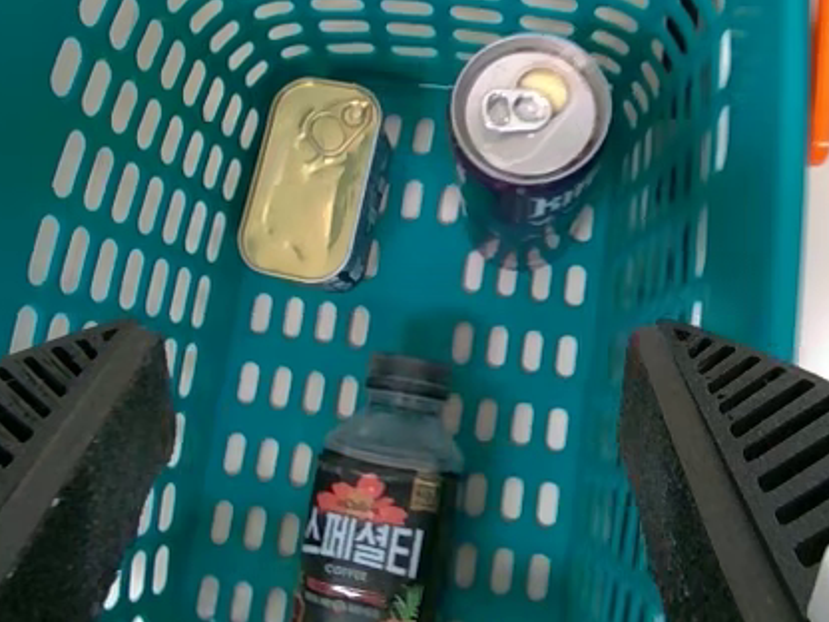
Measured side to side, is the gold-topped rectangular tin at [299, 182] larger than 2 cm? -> Yes.
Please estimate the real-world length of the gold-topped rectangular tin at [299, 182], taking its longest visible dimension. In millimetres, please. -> 102 mm.
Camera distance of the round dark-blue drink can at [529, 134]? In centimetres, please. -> 26.7 cm.
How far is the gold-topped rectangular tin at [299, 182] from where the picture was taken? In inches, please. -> 15.0 in.
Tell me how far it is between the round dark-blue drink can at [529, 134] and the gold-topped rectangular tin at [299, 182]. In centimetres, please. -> 15.1 cm.
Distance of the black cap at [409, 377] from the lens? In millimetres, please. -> 351 mm.
